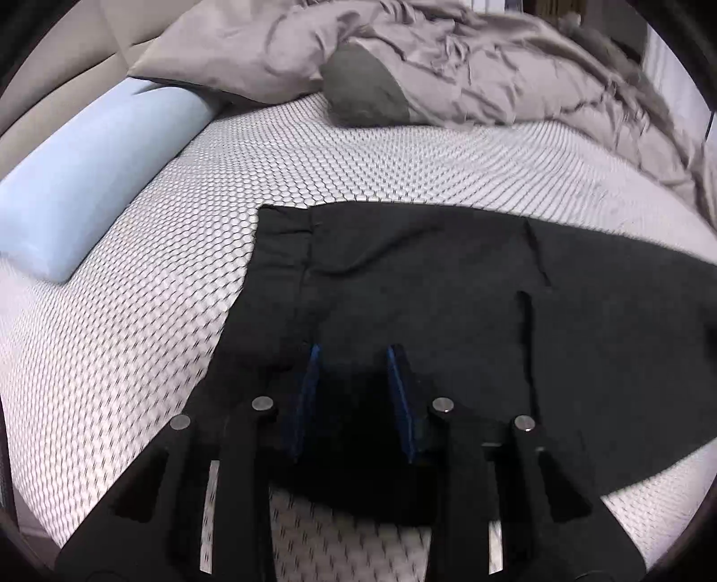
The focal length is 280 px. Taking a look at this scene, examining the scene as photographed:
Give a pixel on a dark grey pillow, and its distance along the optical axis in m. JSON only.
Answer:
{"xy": [362, 90], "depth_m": 0.329}

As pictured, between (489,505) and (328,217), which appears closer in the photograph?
(489,505)

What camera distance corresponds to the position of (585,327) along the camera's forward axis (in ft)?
0.481

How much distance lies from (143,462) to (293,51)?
565 mm

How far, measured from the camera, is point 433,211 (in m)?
0.216

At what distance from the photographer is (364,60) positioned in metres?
0.327

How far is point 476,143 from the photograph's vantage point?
1.067 feet

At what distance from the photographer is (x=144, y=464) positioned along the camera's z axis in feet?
0.153

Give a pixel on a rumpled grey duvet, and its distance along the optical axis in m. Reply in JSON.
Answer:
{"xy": [493, 67], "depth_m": 0.346}

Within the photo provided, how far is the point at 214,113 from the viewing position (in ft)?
1.418

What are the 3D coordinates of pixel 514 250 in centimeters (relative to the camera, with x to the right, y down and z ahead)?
(13.0, -2.8, 19.1)

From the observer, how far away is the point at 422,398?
8.3 centimetres

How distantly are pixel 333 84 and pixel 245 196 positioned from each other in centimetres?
24.2

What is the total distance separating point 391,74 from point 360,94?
6.3 cm

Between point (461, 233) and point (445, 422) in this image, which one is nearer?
point (445, 422)

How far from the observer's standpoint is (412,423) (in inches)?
2.87

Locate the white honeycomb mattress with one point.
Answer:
(403,157)

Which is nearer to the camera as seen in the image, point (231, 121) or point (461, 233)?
point (461, 233)

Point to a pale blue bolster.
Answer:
(90, 179)

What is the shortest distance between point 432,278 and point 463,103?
354mm

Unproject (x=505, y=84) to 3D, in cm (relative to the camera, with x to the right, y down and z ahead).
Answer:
(29.2, -37.8, 35.6)
